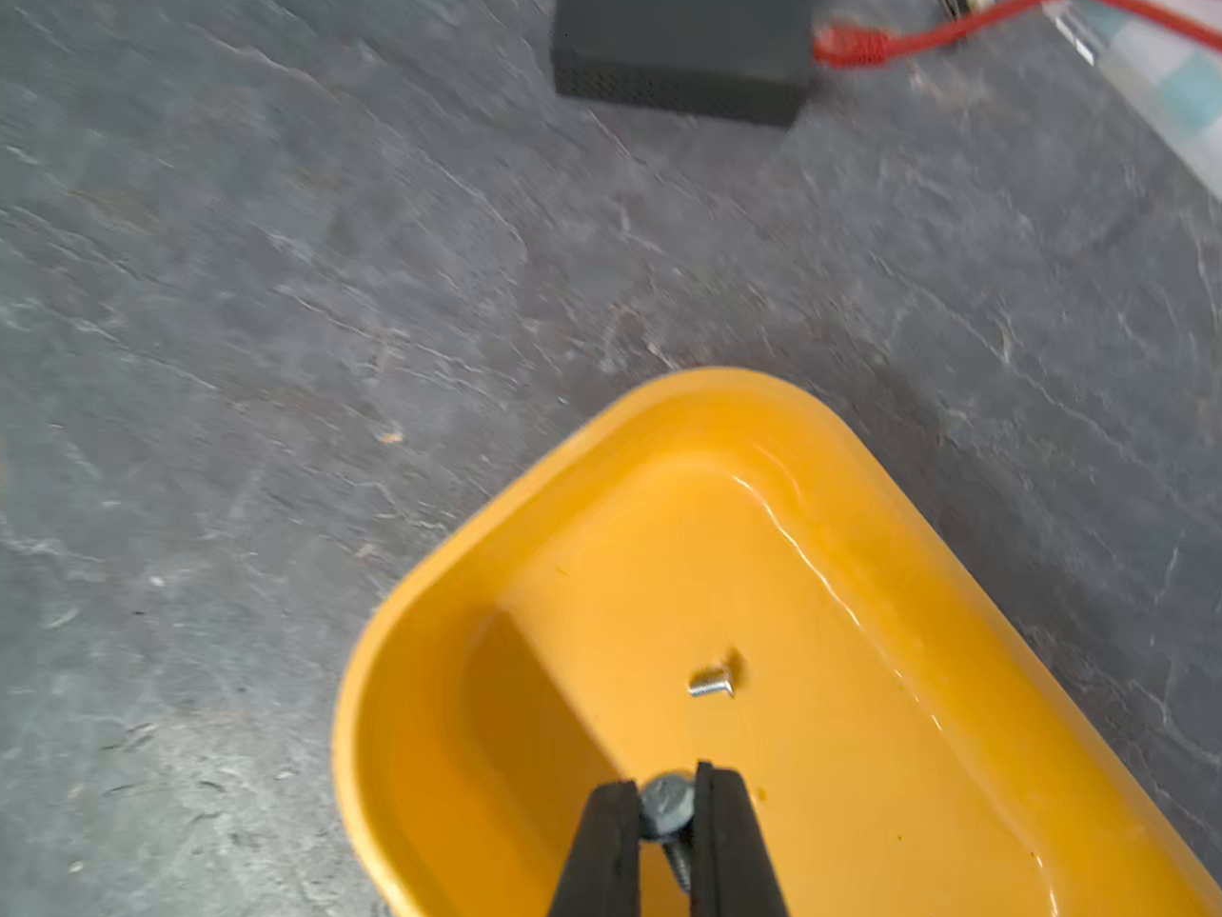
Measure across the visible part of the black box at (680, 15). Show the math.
True size ≈ 9.9 cm
Edges: (555, 10), (810, 21)
Apparent size = sqrt((810 - 555)^2 + (21 - 10)^2) = 255 px
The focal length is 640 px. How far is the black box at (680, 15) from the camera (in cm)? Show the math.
Depth = focal length * true size / apparent size = 640 * 9.9 / 255 = 24.8 cm
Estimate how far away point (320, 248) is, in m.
0.247
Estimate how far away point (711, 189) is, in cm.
26.5
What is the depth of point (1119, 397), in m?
0.267
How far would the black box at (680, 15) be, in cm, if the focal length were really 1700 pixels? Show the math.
Depth = focal length * true size / apparent size = 1700 * 9.9 / 255 = 66.0 cm
